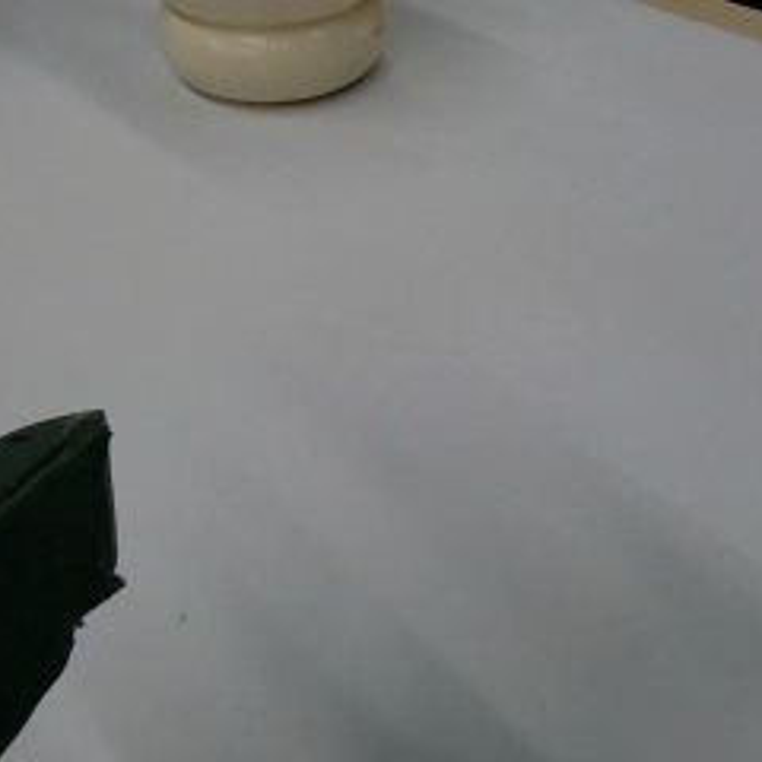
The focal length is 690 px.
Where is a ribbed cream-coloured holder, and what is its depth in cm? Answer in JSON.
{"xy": [255, 52], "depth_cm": 28.1}
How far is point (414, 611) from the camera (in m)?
0.154
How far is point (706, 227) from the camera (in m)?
0.243
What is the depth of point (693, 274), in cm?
22.7
